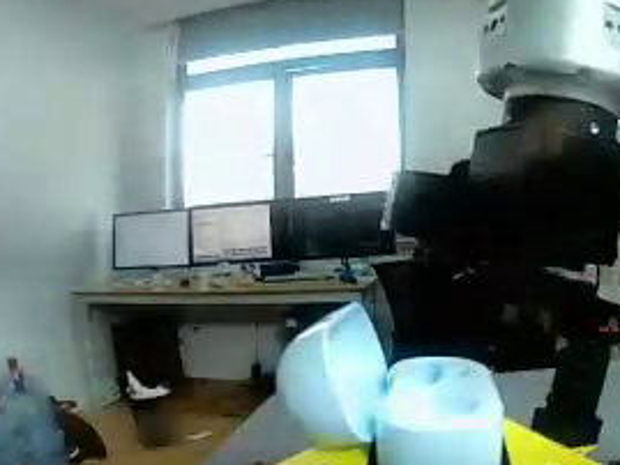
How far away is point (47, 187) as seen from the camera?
2461mm

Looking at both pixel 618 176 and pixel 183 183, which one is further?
pixel 183 183

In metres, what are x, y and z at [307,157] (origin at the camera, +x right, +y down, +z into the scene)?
(-0.023, -0.477, 3.105)

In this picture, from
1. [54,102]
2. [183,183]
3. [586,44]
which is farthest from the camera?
[183,183]

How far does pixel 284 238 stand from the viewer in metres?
2.690

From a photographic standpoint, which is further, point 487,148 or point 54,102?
point 54,102

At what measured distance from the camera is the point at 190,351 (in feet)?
10.155

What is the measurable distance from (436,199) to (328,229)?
95.83 inches

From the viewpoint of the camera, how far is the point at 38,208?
2389 mm

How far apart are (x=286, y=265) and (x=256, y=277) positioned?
7.32 inches

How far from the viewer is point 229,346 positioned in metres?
3.011

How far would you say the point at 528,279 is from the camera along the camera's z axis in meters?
0.206

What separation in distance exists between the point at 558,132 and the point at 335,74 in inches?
120.17

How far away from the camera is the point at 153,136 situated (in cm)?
320.3

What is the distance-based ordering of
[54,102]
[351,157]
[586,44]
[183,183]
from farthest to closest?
[183,183], [351,157], [54,102], [586,44]

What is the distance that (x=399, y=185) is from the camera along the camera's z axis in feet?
0.704

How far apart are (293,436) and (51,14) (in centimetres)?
288.3

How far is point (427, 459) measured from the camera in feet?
0.272

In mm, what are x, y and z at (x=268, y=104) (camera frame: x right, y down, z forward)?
(-301, -843, 3171)

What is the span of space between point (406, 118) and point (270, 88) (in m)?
0.952

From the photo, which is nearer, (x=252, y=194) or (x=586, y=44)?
(x=586, y=44)

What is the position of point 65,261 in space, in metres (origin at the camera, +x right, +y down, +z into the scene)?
(-1.443, 0.154, 2.572)

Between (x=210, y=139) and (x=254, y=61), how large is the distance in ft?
1.994
